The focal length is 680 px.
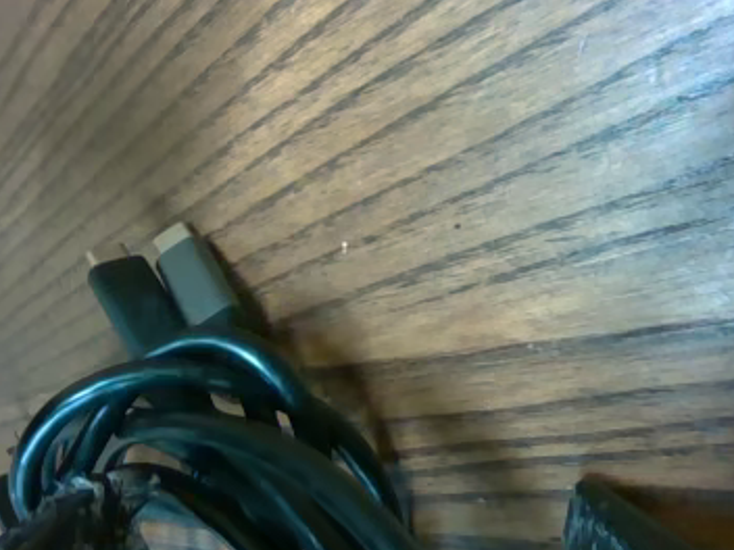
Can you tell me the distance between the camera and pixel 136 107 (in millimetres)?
148

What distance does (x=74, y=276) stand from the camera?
0.570ft

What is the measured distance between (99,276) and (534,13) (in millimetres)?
94

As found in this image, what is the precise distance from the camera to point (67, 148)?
0.167 m

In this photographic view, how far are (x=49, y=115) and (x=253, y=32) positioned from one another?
7.7 centimetres

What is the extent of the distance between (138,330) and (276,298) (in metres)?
0.027

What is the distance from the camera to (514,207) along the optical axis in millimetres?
97

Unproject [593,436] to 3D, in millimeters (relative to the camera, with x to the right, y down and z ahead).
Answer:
(32, 23, 95)

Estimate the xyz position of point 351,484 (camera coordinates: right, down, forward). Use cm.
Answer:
(-0.2, 3.1, 10.0)

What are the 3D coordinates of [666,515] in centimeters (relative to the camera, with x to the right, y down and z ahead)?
(4.0, 3.2, 9.1)

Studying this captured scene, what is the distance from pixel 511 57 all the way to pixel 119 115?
0.096 metres

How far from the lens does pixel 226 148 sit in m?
0.132

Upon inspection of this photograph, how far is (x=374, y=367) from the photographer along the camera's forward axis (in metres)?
0.118

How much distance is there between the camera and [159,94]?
142 mm

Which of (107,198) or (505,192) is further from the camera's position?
(107,198)

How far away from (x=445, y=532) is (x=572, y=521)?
27 mm

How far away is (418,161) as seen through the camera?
0.106m

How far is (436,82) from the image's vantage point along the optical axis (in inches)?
4.01

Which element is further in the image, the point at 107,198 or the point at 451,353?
the point at 107,198

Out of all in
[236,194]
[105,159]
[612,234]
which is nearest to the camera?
[612,234]

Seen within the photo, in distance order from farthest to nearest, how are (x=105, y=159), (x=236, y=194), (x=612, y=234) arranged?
(x=105, y=159) → (x=236, y=194) → (x=612, y=234)

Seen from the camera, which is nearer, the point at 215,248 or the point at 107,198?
the point at 215,248
